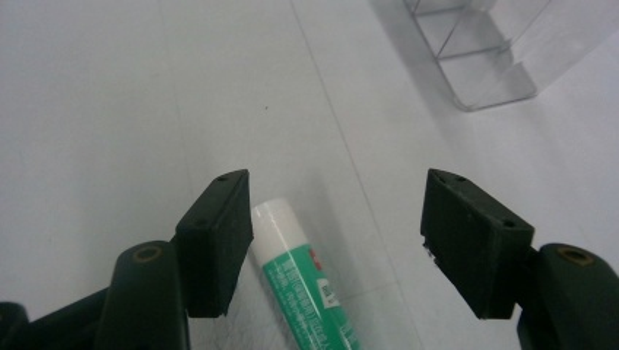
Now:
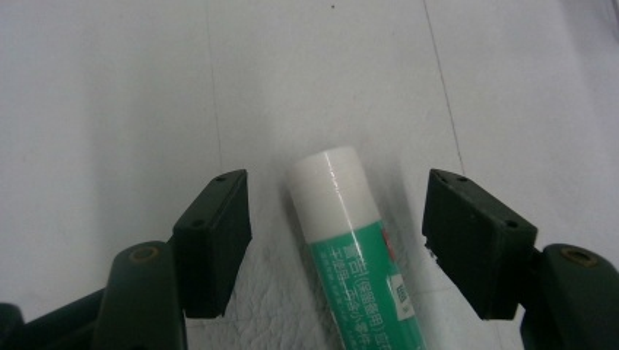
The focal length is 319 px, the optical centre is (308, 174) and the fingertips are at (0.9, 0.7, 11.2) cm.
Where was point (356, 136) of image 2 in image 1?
[286, 182]
